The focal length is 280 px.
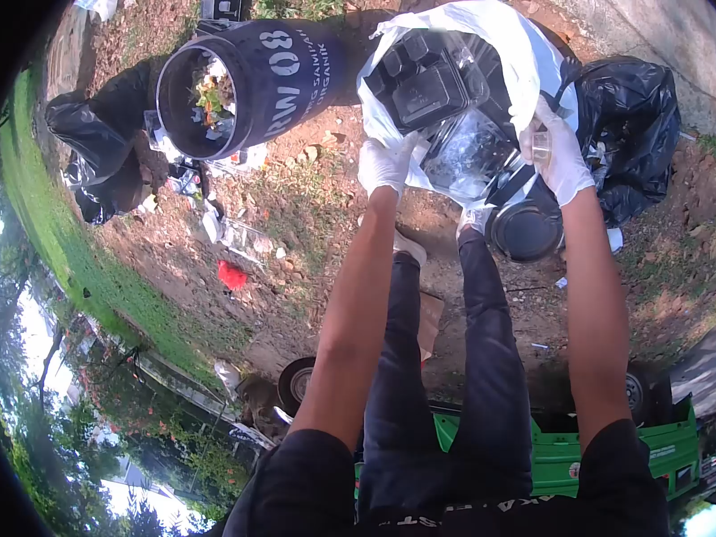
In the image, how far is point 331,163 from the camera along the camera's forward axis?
3.110ft

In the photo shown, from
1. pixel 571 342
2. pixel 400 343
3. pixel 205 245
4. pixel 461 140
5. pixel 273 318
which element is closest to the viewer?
pixel 571 342

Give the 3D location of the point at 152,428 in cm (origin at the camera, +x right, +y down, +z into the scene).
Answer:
(-610.5, 441.5, 519.5)

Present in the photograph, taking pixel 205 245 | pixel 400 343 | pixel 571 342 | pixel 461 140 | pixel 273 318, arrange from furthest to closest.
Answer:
pixel 273 318
pixel 205 245
pixel 400 343
pixel 461 140
pixel 571 342

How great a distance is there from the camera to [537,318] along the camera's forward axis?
1.168 meters

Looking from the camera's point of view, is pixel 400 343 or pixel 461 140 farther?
pixel 400 343

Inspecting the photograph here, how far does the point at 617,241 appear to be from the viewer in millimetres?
711

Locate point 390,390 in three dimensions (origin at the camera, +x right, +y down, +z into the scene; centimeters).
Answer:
(6.6, 26.5, 55.2)

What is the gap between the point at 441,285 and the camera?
3.918 ft

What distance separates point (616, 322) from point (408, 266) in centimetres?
72.2

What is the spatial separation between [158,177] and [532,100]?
1.873 metres

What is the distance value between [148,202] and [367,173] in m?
1.904

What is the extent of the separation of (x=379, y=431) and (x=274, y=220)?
3.311 ft

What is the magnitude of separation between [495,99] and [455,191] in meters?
0.260

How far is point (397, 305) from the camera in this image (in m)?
0.767

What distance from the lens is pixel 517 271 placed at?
3.351 ft

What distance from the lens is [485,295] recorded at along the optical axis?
632 mm

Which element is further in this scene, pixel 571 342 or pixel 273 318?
pixel 273 318

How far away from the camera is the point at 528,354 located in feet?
4.562

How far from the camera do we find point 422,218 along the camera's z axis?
998 millimetres

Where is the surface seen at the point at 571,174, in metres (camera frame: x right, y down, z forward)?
(0.256, -0.120, 0.247)

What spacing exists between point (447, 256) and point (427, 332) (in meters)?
0.324
